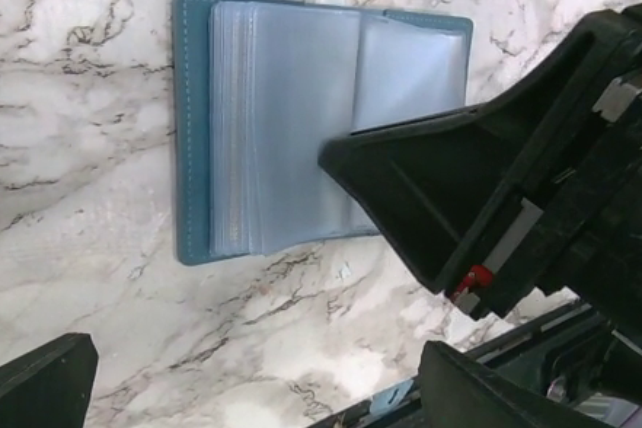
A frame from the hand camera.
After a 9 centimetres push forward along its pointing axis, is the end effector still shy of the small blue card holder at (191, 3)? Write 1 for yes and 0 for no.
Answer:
1
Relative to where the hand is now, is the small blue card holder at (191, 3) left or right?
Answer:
Left
